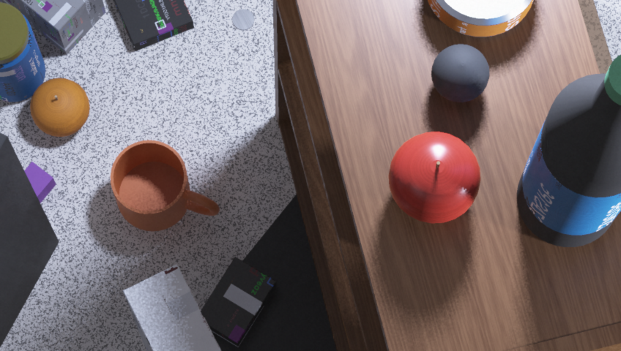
Along the camera's viewing axis, the box @ [237, 300] is 7 feet out.
The depth of pixel [204, 64] is 7 feet.
Measured in 3D, the distance from the box @ [237, 300] to the coin @ [243, 19] is 1 foot.
The distance from the camera to the mug @ [154, 186] is 7 feet.
The cube @ [39, 180] has a depth from the camera of 7 feet.
In camera coordinates, the coin @ [243, 19] has a depth of 7 feet.
The nearer to the camera, of pixel [149, 337] and pixel [228, 82], is pixel [149, 337].
Measured from the camera, pixel [453, 237] is 5 feet away.
